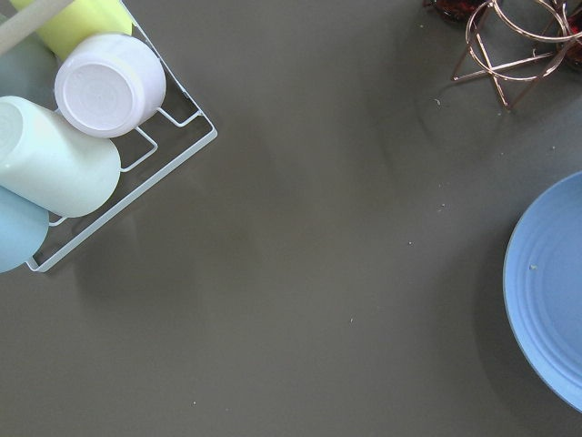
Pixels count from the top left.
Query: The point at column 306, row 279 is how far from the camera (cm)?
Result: The camera is 40.3 centimeters from the point at column 306, row 279.
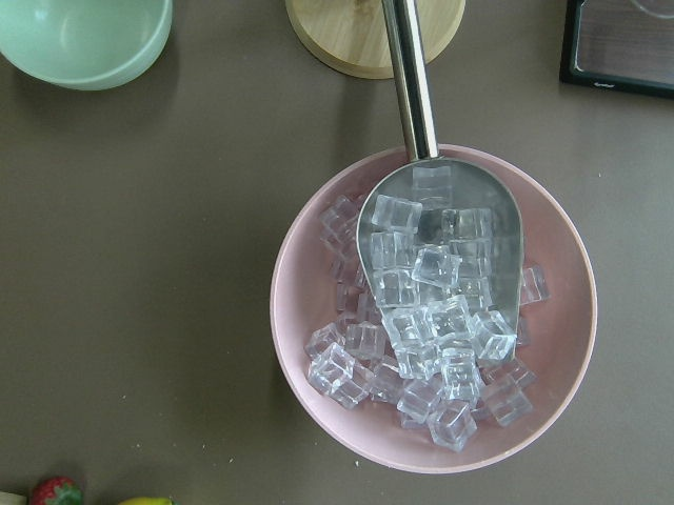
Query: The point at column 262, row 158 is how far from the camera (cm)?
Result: The camera is 39.9 centimeters from the point at column 262, row 158.
